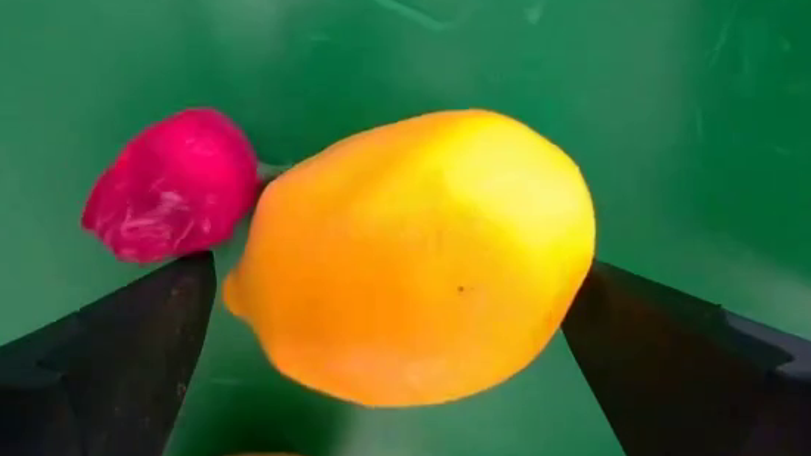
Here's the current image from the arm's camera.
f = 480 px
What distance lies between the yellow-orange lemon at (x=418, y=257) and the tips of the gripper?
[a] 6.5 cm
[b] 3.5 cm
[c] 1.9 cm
b
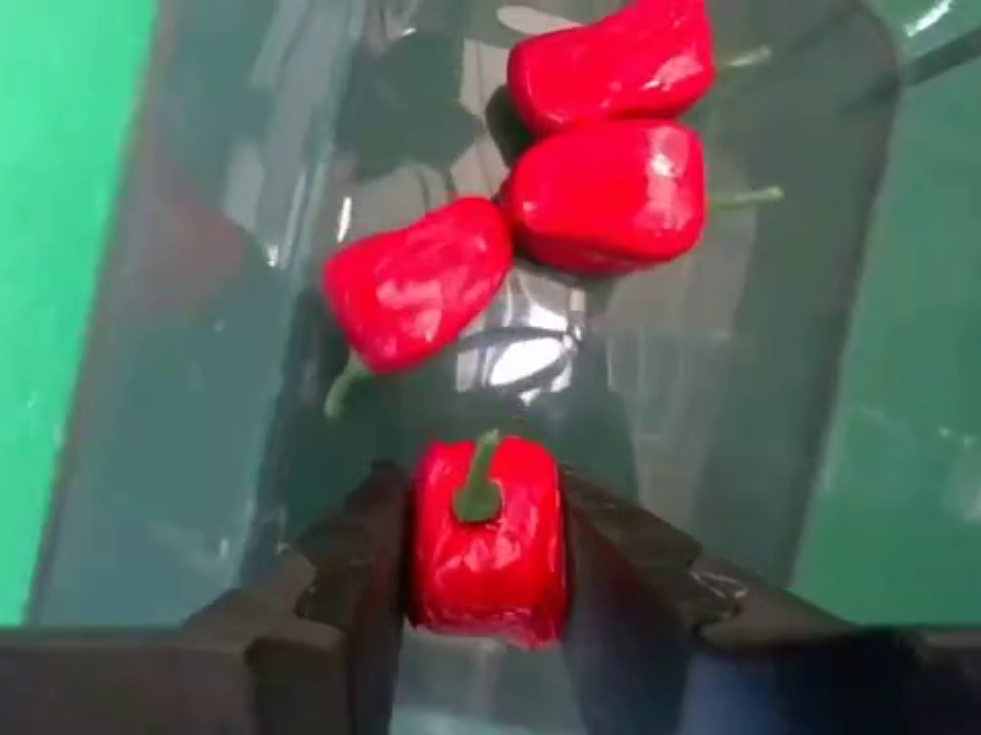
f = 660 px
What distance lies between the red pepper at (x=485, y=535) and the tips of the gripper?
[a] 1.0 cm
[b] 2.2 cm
b
